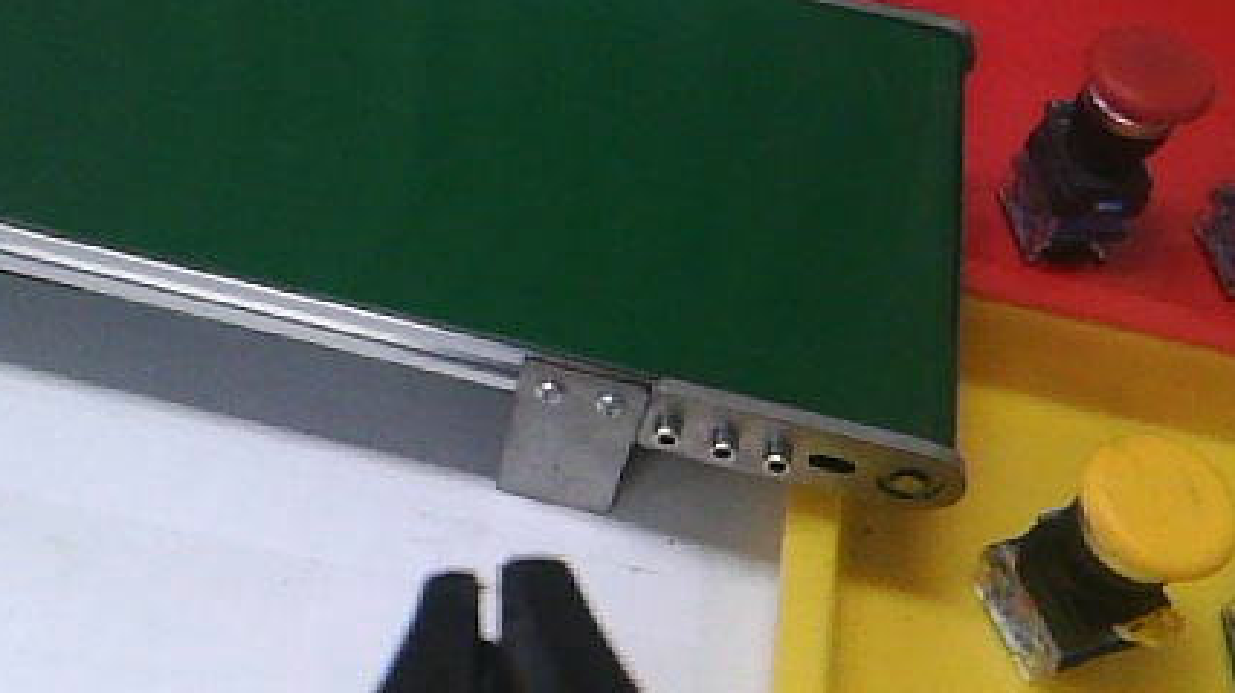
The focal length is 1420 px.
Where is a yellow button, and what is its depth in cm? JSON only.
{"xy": [1155, 503], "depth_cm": 34.6}
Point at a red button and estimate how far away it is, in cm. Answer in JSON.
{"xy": [1149, 73], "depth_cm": 42.6}
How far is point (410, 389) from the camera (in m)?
0.431
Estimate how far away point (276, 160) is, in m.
0.385
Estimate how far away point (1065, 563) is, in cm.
37.3
